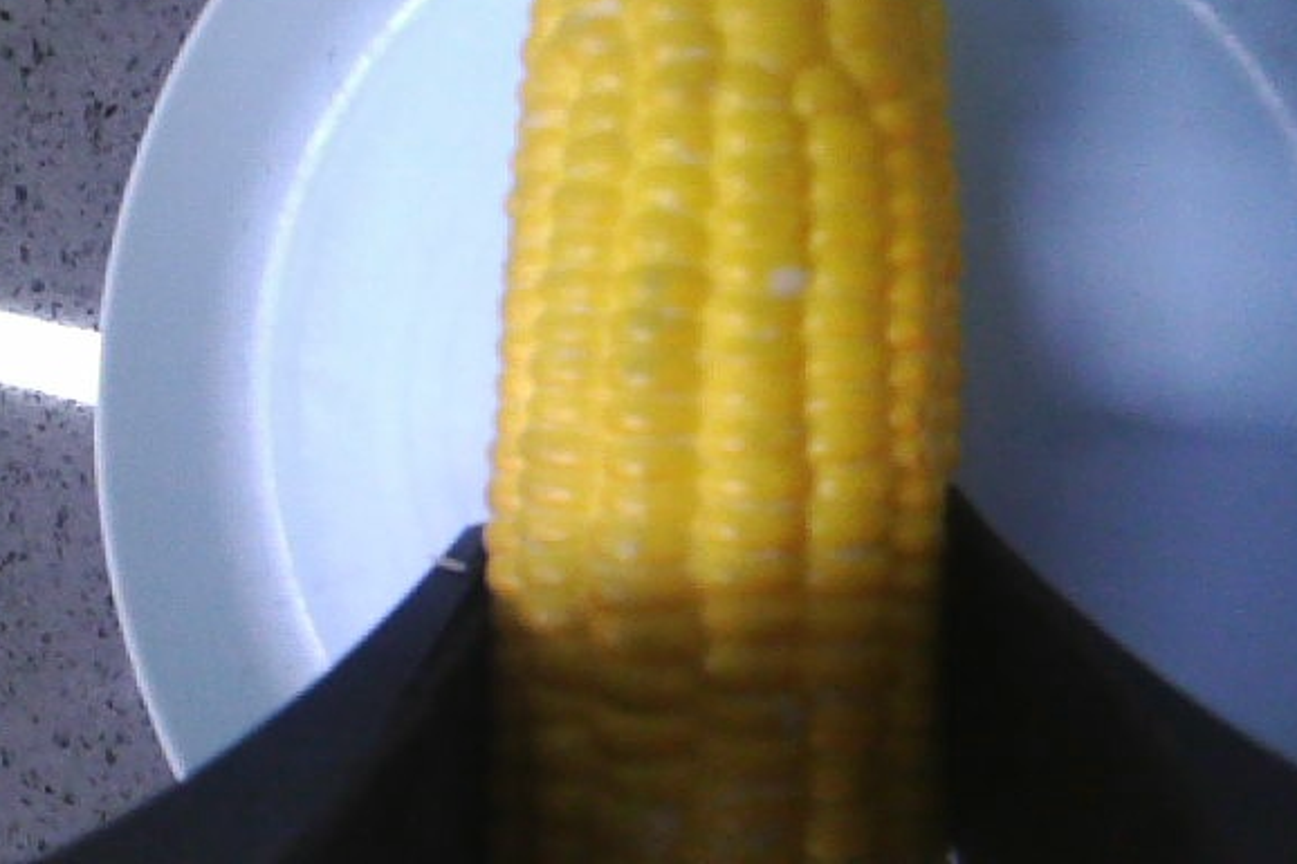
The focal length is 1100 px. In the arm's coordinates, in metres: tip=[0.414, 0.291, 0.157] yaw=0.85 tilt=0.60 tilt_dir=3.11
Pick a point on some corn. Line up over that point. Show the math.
Corn: at (725, 447)
Where the gripper would land: (730, 602)
Error right in the image ≈ 0.012 m
Error up in the image ≈ 0.017 m
Image right, in the arm's axes = (cos(yaw), sin(yaw)) = (cos(0.85), sin(0.85)) = (0.660, 0.751)
Image up, in the arm's axes = (-sin(yaw), cos(yaw)) = (-0.751, 0.660)
Move = error right * image right + error up * image up = 0.012 * (0.660, 0.751) + 0.017 * (-0.751, 0.660) = (-0.005, 0.020) m
New position = tip + move = (0.414, 0.291) + (-0.005, 0.020) = (0.409, 0.311) m
Length of the move = sqrt((-0.005)^2 + 0.020^2) = 0.021 m
Lined up already (within 0.02 m)? 0.021 >= 0.02, so no
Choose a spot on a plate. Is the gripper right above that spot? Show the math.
Plate: at (1190, 32)
Where the gripper would land: (730, 602)
Error right in the image ≈ 0.047 m
Error up in the image ≈ 0.063 m
Image right, in the arm's axes = (cos(yaw), sin(yaw)) = (cos(0.85), sin(0.85)) = (0.660, 0.751)
Image up, in the arm's axes = (-sin(yaw), cos(yaw)) = (-0.751, 0.660)
Move = error right * image right + error up * image up = 0.047 * (0.660, 0.751) + 0.063 * (-0.751, 0.660) = (-0.016, 0.077) m
New position = tip + move = (0.414, 0.291) + (-0.016, 0.077) = (0.398, 0.368) m
Length of the move = sqrt((-0.016)^2 + 0.077^2) = 0.079 m
Lined up (within 0.02 m)? 0.079 >= 0.02, so no
